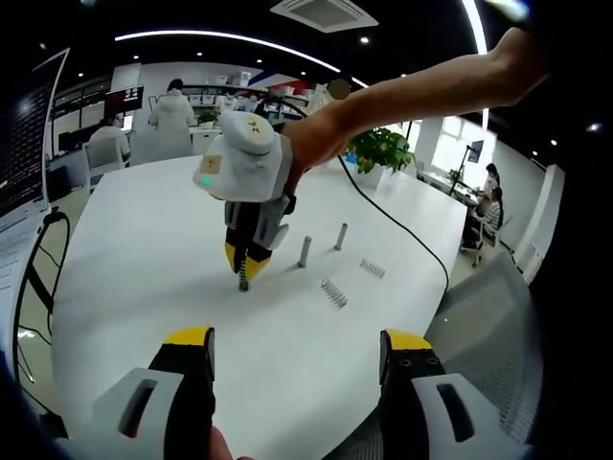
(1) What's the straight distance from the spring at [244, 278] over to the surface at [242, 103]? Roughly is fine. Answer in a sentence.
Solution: A string stretched from the spring at [244, 278] to the surface at [242, 103] would measure 590cm.
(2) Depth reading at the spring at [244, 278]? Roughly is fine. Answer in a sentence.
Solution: Measured from the camera, the spring at [244, 278] is 27cm away.
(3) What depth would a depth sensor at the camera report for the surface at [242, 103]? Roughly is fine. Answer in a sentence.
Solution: Looking through the camera, the surface at [242, 103] is about 450cm away.
